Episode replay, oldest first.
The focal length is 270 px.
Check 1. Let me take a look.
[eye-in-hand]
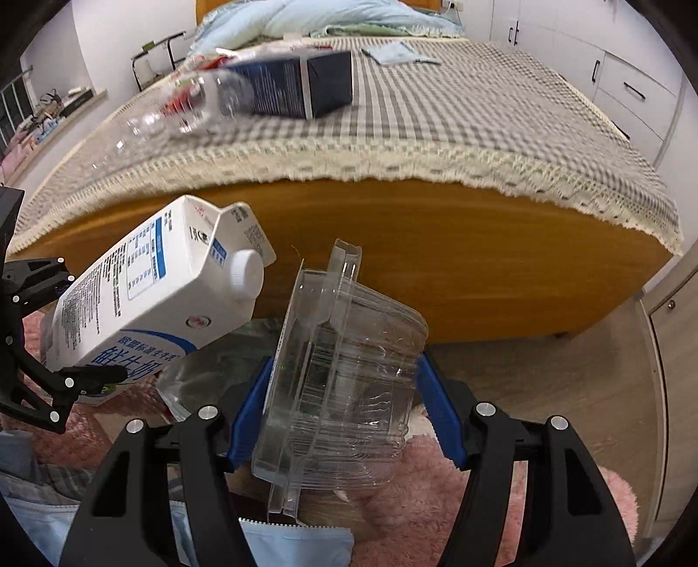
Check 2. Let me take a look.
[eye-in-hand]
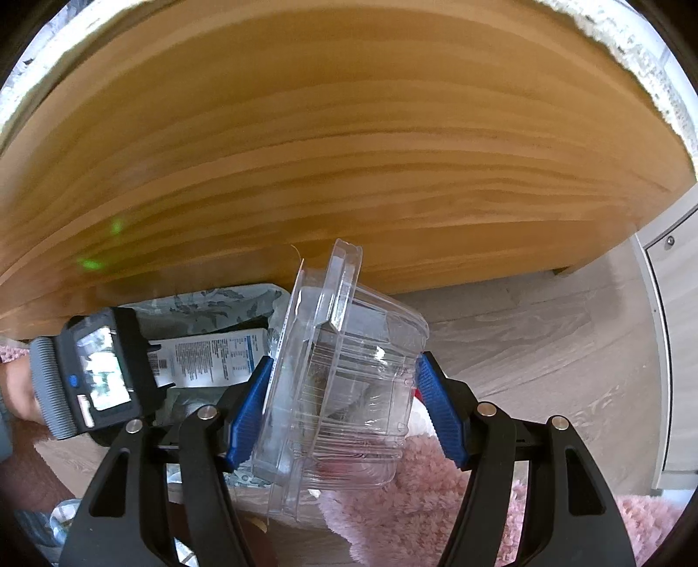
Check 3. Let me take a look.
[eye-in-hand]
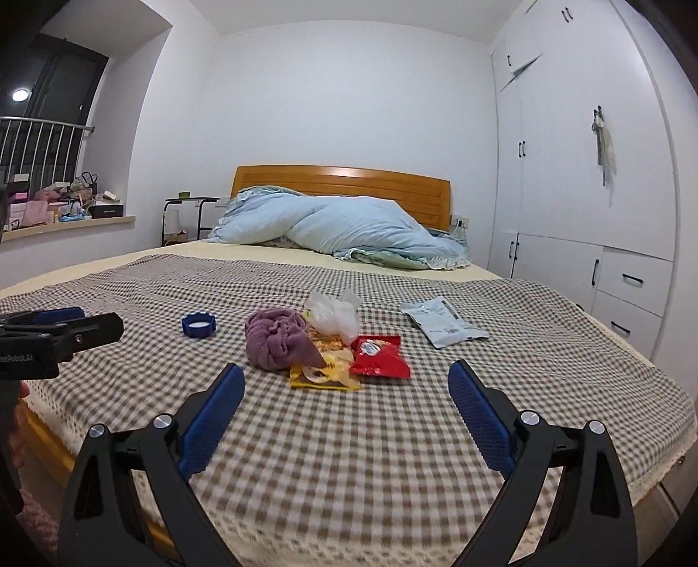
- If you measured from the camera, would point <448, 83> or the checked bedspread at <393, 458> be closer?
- The checked bedspread at <393, 458>.
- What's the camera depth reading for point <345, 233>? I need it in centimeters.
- 121.4 centimeters.
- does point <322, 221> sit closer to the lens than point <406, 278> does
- No.
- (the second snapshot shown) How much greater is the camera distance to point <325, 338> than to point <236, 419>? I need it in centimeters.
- 2.9 centimeters.
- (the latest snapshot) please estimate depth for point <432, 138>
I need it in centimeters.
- 191.5 centimeters.
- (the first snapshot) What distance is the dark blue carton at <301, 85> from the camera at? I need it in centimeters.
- 16.9 centimeters.
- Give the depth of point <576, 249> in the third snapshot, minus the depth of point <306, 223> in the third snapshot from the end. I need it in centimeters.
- 76.1 centimeters.
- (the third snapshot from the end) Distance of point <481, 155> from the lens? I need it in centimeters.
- 16.7 centimeters.
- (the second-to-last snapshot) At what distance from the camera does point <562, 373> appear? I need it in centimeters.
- 41.7 centimeters.
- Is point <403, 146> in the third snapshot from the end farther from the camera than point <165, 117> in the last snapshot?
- No.
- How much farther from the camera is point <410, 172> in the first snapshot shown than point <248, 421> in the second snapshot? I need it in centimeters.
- 9.8 centimeters.
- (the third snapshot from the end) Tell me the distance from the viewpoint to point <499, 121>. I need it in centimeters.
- 19.2 centimeters.
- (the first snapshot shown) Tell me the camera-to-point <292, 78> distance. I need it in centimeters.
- 16.6 centimeters.
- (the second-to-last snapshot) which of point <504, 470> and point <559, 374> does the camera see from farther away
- Point <559, 374>.
